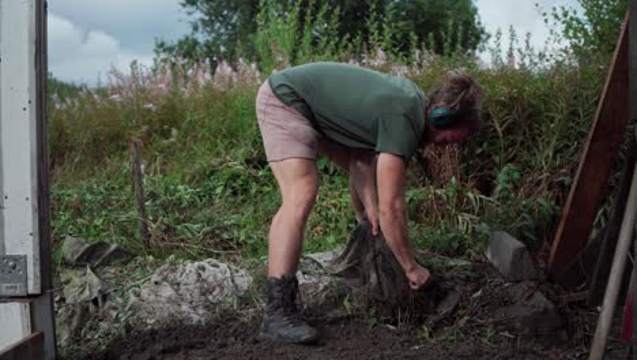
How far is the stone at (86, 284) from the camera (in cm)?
449.2
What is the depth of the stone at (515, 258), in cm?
430.1
